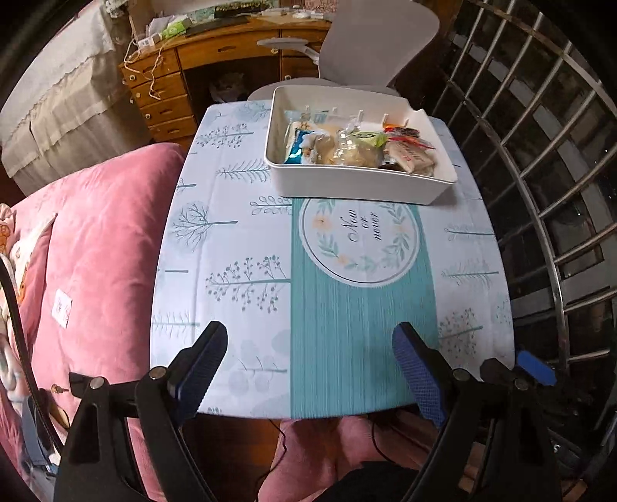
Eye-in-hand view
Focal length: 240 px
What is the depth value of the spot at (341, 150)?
32.3 cm
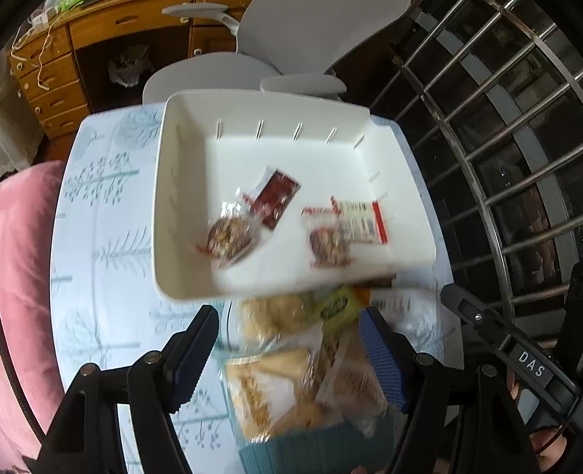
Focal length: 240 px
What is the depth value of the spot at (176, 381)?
6.4 cm
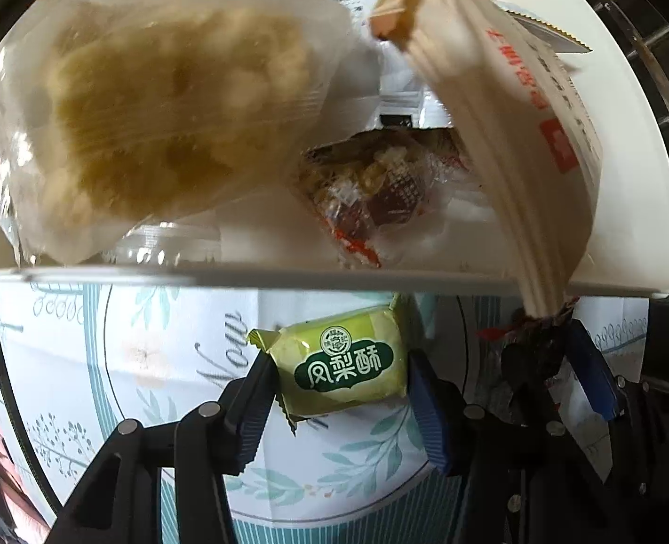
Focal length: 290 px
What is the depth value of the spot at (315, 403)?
9.4 cm
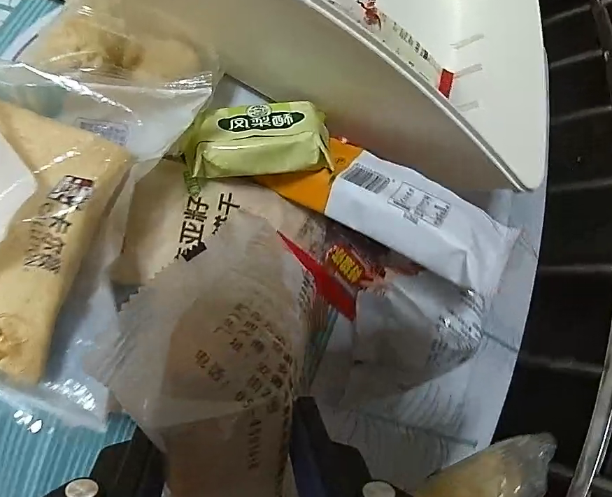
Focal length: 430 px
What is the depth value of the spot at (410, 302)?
19.6 cm
